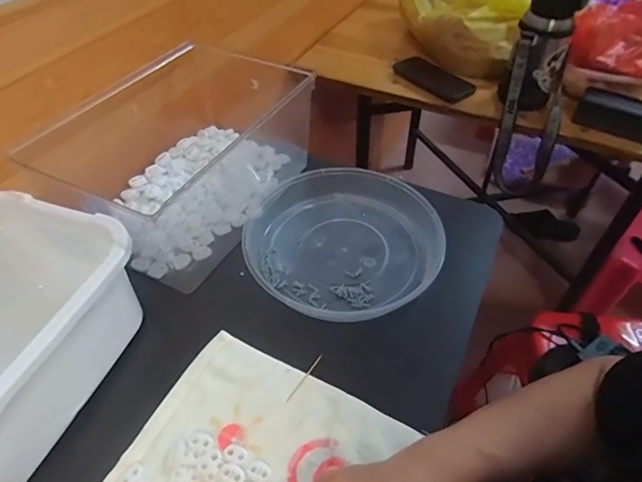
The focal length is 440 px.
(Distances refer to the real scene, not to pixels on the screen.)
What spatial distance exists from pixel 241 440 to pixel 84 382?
0.169 m

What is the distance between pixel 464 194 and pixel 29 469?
5.805 ft

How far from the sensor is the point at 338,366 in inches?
28.95

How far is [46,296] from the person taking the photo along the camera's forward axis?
509mm

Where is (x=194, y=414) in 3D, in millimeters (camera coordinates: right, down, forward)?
(-116, 160, 409)

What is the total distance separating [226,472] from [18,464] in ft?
0.580

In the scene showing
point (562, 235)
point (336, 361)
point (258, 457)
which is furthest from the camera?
point (562, 235)

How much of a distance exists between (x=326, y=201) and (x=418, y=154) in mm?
1351

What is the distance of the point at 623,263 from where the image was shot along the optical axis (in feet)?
3.643

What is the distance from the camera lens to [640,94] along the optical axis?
71.8cm

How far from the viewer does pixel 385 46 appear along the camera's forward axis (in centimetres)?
107.5

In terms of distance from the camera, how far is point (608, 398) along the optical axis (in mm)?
417

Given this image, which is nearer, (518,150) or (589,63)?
(589,63)

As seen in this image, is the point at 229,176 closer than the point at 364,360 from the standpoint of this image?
Yes

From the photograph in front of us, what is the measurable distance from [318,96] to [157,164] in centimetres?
90.6

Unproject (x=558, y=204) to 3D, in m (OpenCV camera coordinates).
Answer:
(0.957, -0.148, 1.700)

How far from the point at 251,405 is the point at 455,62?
791mm

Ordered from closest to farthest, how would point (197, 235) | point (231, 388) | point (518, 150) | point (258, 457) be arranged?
point (258, 457) < point (231, 388) < point (197, 235) < point (518, 150)

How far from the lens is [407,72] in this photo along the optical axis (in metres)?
0.882

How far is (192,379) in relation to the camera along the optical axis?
0.434 m

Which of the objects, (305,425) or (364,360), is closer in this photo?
(305,425)

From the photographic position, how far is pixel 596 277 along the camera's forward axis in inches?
47.79

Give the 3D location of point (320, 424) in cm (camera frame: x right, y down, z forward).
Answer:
(0.0, 16.8, 40.0)
